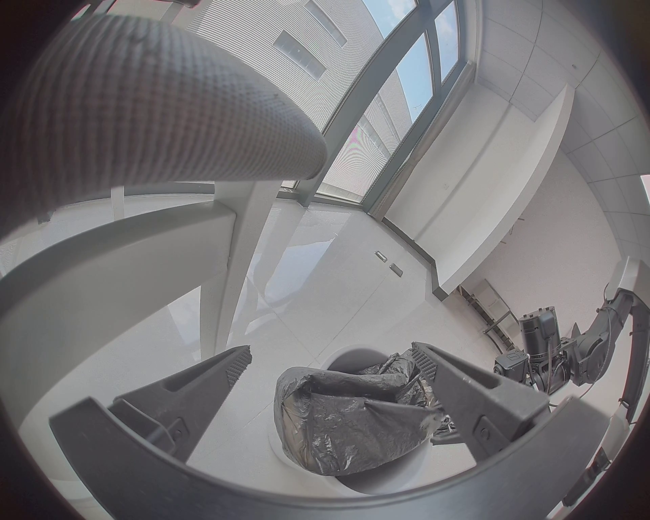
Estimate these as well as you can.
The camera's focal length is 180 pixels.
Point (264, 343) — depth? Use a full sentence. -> Measured from the camera, point (264, 343) is 41.7 cm away.
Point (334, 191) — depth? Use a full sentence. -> Measured from the camera, point (334, 191) is 178.7 cm away.
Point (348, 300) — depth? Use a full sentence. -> Measured from the camera, point (348, 300) is 74.3 cm away.
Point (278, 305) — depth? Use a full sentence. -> Measured from the camera, point (278, 305) is 53.2 cm away.
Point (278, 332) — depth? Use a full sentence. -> Measured from the camera, point (278, 332) is 46.4 cm away.
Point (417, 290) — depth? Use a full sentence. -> Measured from the camera, point (417, 290) is 128.9 cm away.
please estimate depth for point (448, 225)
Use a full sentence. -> Along the camera's viewing axis, point (448, 225) is 226.1 cm out.
